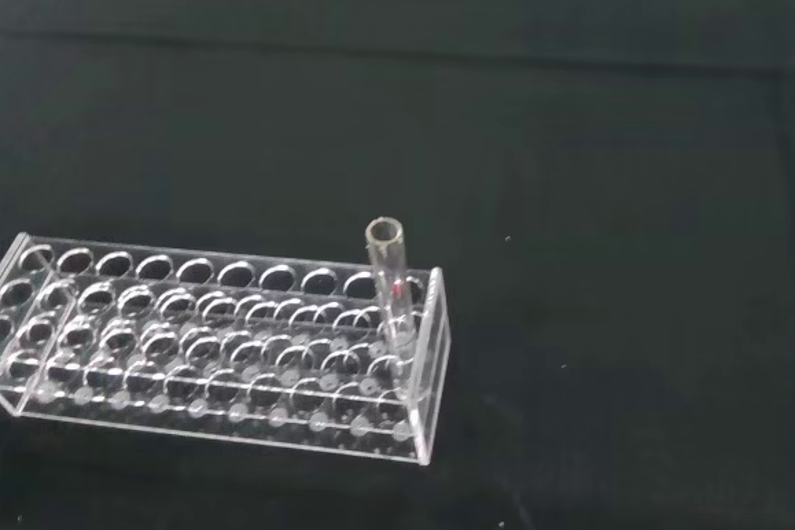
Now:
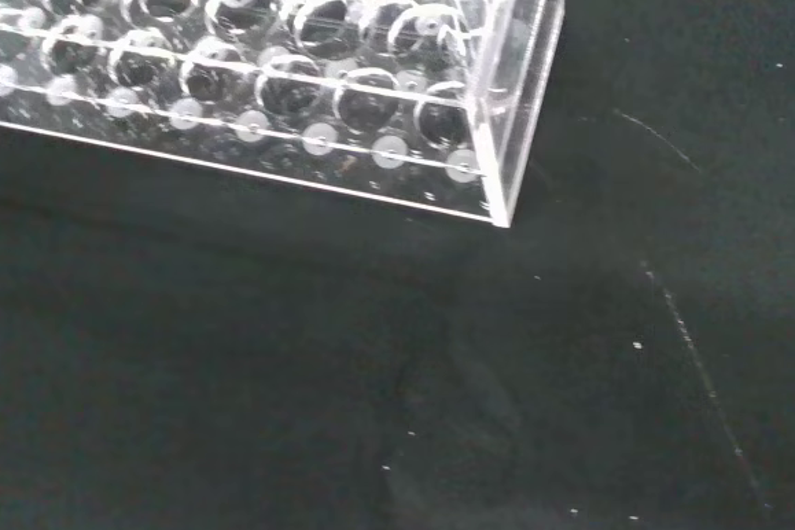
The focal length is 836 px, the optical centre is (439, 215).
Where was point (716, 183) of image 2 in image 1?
[536, 431]
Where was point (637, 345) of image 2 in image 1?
[502, 523]
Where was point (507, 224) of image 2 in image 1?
[427, 463]
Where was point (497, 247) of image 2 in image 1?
[422, 478]
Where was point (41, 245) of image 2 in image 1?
[152, 499]
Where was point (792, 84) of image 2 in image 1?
[570, 374]
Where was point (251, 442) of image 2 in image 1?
out of view
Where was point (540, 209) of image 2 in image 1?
[444, 453]
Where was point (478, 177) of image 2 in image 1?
[410, 438]
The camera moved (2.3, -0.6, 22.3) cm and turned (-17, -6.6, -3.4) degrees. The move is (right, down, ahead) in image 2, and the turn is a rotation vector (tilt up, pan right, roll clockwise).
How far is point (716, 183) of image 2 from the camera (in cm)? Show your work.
In image 1: (536, 431)
Lens distortion: small
With the camera's turn undone = (536, 431) rotated by (17, 6.6, 3.4) degrees = (626, 188)
Disparity in x = 626 - 716 = -90 px
Pixels from centre = 626 - 439 = 187 px
Depth = (focal length · move right - pixels from centre · move ahead) / disparity = (836 · 2.3 - 187 · 22.3) / (-90) = (1922.8 - 4170.1) / (-90) = -2247.3 / (-90) = 25.0 cm
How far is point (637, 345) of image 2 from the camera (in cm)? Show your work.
In image 1: (502, 523)
Lens distortion: small
With the camera's turn undone = (502, 523) rotated by (17, 6.6, 3.4) degrees = (583, 270)
Disparity in y = 270 - 345 = -75 px
Pixels from centre = 270 - 215 = 55 px
Depth = (focal length · move down - pixels from centre · move ahead) / disparity = (836 · (-0.6) - 55 · 22.3) / (-75) = (-501.6 - 1226.5) / (-75) = -1728.1 / (-75) = 23.0 cm
